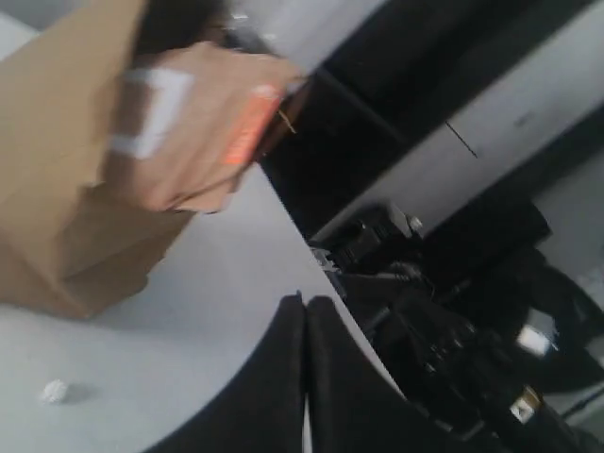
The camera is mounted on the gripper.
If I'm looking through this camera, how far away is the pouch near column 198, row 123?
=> Looking through the camera, the pouch near column 198, row 123 is about 29.7 centimetres away.
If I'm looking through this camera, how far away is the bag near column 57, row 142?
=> Looking through the camera, the bag near column 57, row 142 is about 26.5 centimetres away.
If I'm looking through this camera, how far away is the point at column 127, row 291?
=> Looking through the camera, the point at column 127, row 291 is about 41.1 centimetres away.
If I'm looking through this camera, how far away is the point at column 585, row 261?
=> Looking through the camera, the point at column 585, row 261 is about 334.6 centimetres away.
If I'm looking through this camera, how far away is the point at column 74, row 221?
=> Looking through the camera, the point at column 74, row 221 is about 26.1 centimetres away.
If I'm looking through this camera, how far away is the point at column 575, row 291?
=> Looking through the camera, the point at column 575, row 291 is about 150.4 centimetres away.
